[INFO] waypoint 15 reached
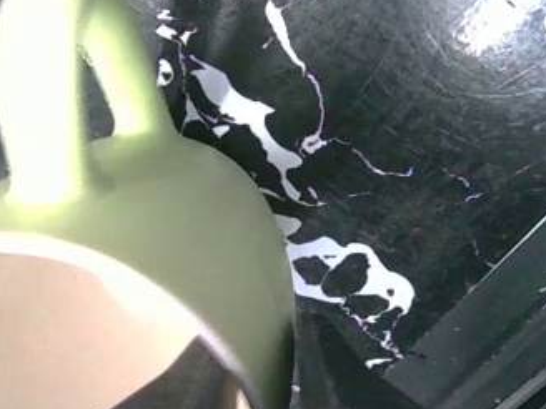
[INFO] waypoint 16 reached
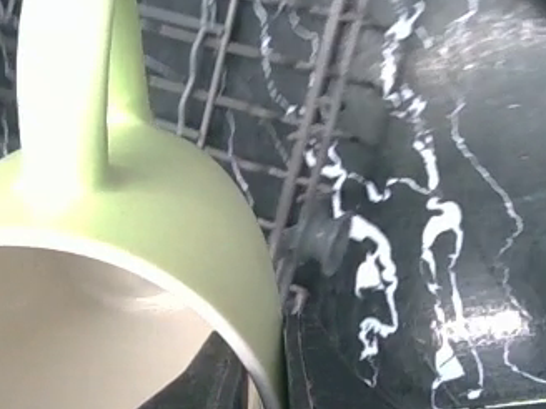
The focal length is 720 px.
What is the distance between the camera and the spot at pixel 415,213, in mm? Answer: 373 mm
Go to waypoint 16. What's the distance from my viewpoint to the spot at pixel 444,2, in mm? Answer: 359 mm
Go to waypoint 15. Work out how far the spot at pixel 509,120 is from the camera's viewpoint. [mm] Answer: 189 mm
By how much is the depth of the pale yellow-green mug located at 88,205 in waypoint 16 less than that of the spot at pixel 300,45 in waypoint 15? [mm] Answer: 77 mm
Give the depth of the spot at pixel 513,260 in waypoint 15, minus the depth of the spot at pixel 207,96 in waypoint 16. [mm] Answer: -194 mm
